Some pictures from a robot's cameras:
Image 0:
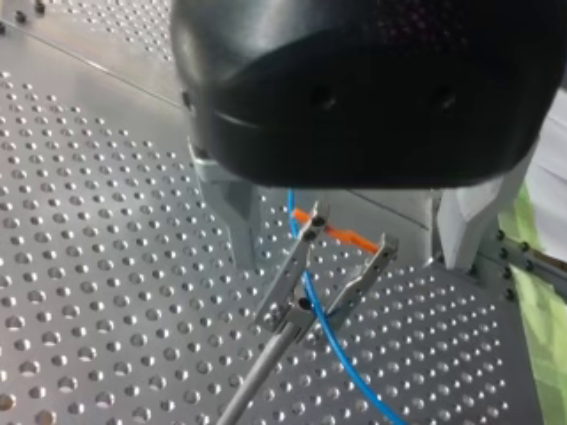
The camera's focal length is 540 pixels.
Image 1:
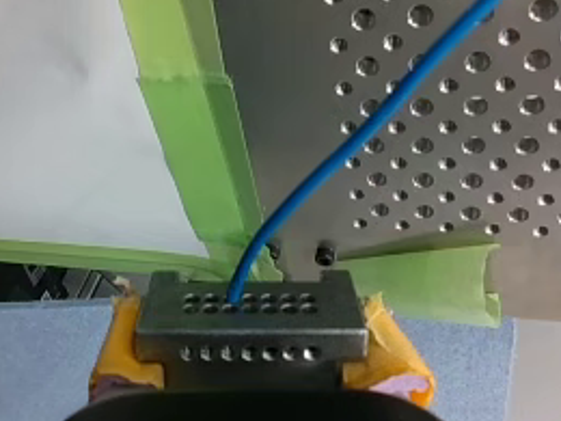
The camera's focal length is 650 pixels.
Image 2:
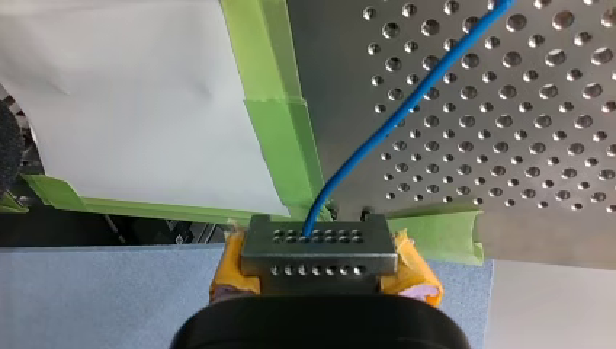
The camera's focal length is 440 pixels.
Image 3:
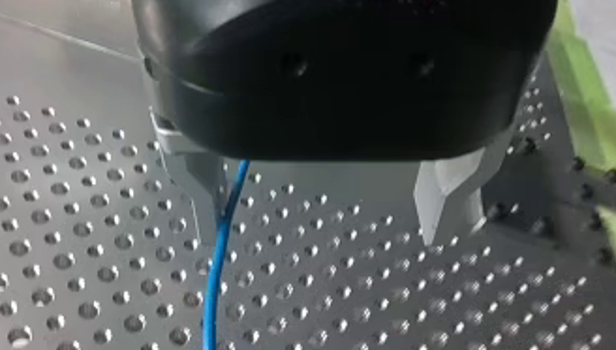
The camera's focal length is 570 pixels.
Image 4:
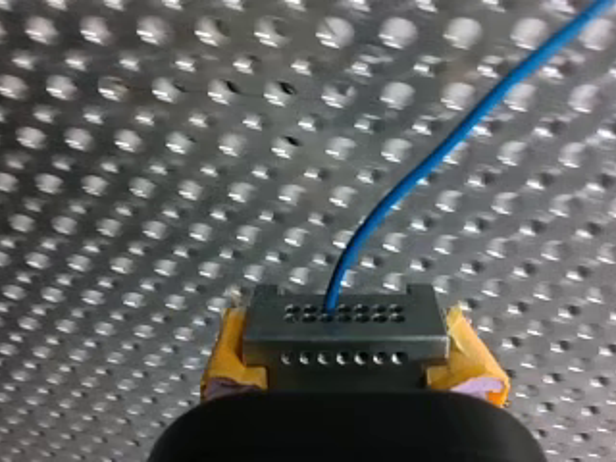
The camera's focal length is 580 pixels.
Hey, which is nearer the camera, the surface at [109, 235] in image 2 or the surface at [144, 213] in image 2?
surface at [144, 213] in image 2
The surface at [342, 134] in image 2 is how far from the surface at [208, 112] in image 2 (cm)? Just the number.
9.8
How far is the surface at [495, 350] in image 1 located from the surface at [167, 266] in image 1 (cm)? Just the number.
20.5
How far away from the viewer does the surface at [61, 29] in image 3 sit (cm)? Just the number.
36.9
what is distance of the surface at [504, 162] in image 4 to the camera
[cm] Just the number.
20.1
